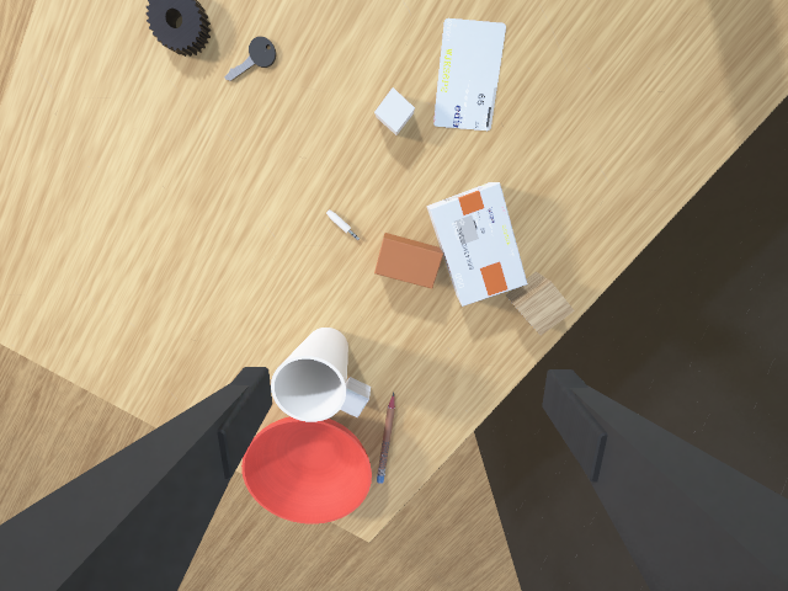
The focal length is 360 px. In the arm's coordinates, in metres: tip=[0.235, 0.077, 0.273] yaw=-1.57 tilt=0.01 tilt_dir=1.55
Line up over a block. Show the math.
Block: pixel (409, 260)
Where the gripper would land: (402, 260)
Error right in the image ≈ 0.006 m
Error up in the image ≈ 0.000 m
Image right, in the arm's axes = (cos(yaw), sin(yaw)) = (cos(-1.57), sin(-1.57)) = (0.001, -1.000)
Image up, in the arm's axes = (-sin(yaw), cos(yaw)) = (1.000, 0.001)
Move = error right × image right + error up × image up = 0.006 × (0.001, -1.000) + 0.000 × (1.000, 0.001) = (0.000, -0.006) m
Target = tip + move = (0.235, 0.077) + (0.000, -0.006) = (0.235, 0.071) m
Distance to move = √(0.000² + (-0.006)²) = 0.006 m
Lined up before moving (within 0.02 m)? 0.006 < 0.02, so yes
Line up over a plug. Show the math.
Plug: pixel (341, 223)
Where the gripper would land: (402, 260)
Error right in the image ≈ -0.061 m
Error up in the image ≈ 0.031 m
Image right, in the arm's axes = (cos(yaw), sin(yaw)) = (cos(-1.57), sin(-1.57)) = (0.001, -1.000)
Image up, in the arm's axes = (-sin(yaw), cos(yaw)) = (1.000, 0.001)
Move = error right × image right + error up × image up = -0.061 × (0.001, -1.000) + 0.031 × (1.000, 0.001) = (0.031, 0.061) m
Target = tip + move = (0.235, 0.077) + (0.031, 0.061) = (0.266, 0.138) m
Distance to move = √(0.031² + 0.061²) = 0.068 m
Lined up before moving (within 0.02 m)? 0.068 ≥ 0.02, so no
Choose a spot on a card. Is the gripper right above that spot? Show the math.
Card: pixel (468, 74)
Where the gripper would land: (402, 260)
Error right in the image ≈ 0.058 m
Error up in the image ≈ 0.164 m
Image right, in the arm's axes = (cos(yaw), sin(yaw)) = (cos(-1.57), sin(-1.57)) = (0.001, -1.000)
Image up, in the arm's axes = (-sin(yaw), cos(yaw)) = (1.000, 0.001)
Move = error right × image right + error up × image up = 0.058 × (0.001, -1.000) + 0.164 × (1.000, 0.001) = (0.164, -0.058) m
Target = tip + move = (0.235, 0.077) + (0.164, -0.058) = (0.399, 0.019) m
Distance to move = √(0.164² + (-0.058)²) = 0.174 m
Lined up (within 0.02 m)? 0.174 ≥ 0.02, so no
